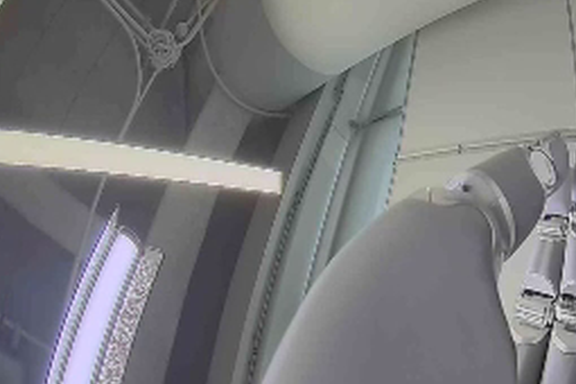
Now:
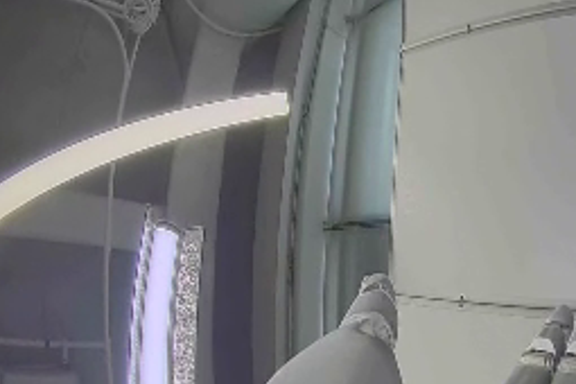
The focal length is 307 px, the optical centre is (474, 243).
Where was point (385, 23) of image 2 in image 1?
[385, 135]
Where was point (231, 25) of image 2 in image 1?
[244, 96]
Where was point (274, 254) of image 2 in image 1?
[242, 328]
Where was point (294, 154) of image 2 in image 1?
[279, 237]
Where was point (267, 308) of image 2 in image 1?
[225, 381]
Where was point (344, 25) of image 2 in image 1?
[348, 129]
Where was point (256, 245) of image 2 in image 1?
[226, 314]
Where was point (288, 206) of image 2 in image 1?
[264, 286]
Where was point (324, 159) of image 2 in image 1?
[307, 250]
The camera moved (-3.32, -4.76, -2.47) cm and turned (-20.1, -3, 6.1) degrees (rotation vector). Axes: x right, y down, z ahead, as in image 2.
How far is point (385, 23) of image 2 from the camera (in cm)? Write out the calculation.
Same point in image 1: (385, 135)
Lens distortion: too large to triangulate
Depth ≈ 163.6 cm
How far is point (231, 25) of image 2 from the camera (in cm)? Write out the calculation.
Same point in image 1: (244, 96)
Lens distortion: too large to triangulate
Depth ≈ 122.8 cm
